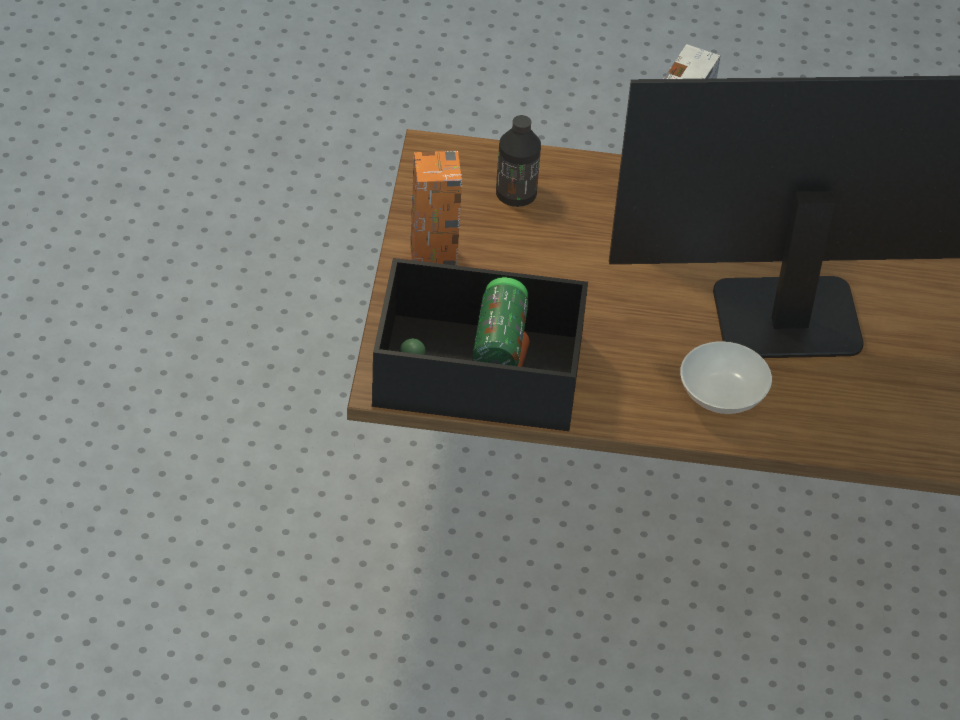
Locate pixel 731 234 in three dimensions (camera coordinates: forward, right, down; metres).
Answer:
(3.747, 0.380, -0.190)

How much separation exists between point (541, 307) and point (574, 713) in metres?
0.775

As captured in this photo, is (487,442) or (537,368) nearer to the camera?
(537,368)

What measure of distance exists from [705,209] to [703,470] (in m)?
0.961

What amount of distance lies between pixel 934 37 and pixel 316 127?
139.0 cm

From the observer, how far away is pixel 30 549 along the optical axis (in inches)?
171.67

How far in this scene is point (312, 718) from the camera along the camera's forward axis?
4.147 meters

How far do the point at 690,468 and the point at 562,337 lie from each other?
79.9cm

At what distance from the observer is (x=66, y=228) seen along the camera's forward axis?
16.109 feet

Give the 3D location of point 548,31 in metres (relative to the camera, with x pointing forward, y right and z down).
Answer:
(5.397, 0.149, -0.715)

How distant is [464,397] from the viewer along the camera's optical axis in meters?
3.690

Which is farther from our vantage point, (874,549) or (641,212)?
(874,549)

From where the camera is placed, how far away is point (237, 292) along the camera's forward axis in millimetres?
4813

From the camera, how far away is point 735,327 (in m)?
3.867

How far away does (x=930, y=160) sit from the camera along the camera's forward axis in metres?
3.663

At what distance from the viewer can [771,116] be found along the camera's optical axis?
11.731 feet
